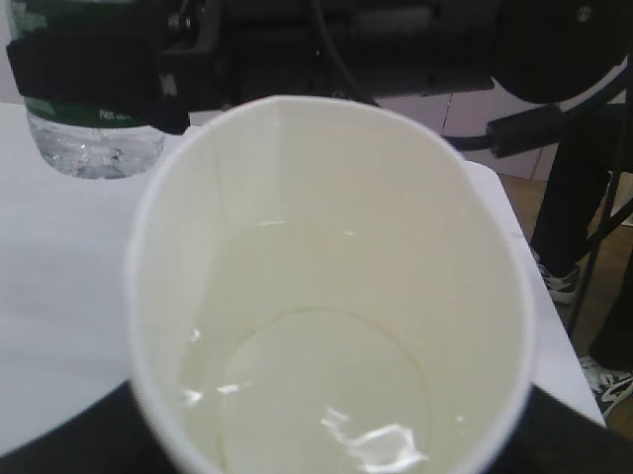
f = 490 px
**Question:** camera to the surface at column 509, row 193 distance pls
Give it in cm. Number only.
**Answer:** 184.0

**Question:** Can you tell if the surface at column 525, row 188 is more than 300 centimetres away from the camera?
**Answer:** Nope.

**Question:** Say how far the surface at column 509, row 193 is from the surface at column 525, row 188. Give it in cm. Number only.
**Answer:** 9.4

